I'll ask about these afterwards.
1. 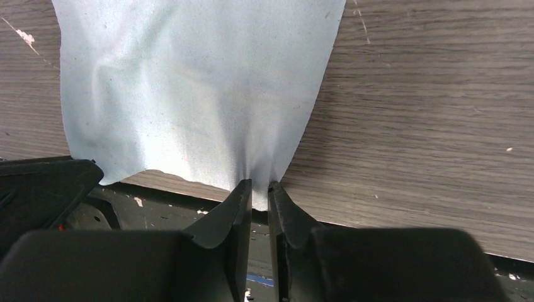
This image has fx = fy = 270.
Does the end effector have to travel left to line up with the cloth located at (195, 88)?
yep
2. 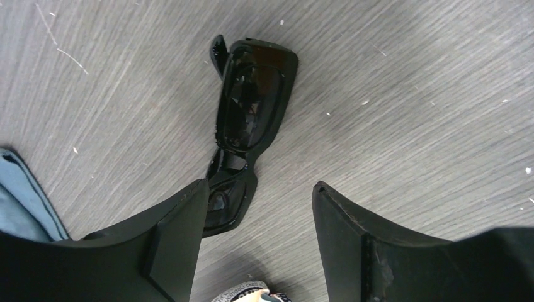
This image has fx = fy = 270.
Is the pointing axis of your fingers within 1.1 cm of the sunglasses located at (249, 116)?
nope
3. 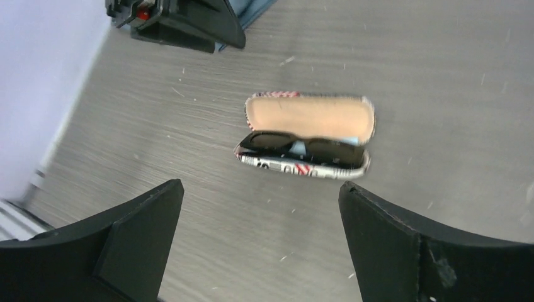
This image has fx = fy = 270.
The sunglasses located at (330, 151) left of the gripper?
nope
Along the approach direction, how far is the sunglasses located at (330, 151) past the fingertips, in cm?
11.7 cm
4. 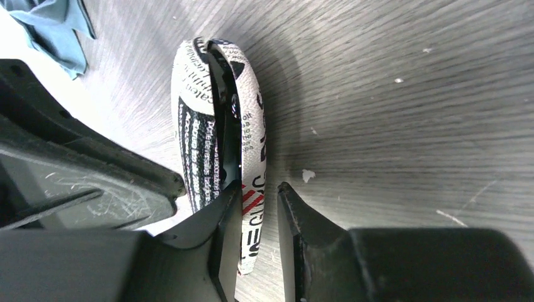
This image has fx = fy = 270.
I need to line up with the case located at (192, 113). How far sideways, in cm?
2.4 cm to the left
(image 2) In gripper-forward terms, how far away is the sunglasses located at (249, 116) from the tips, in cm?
3.1 cm
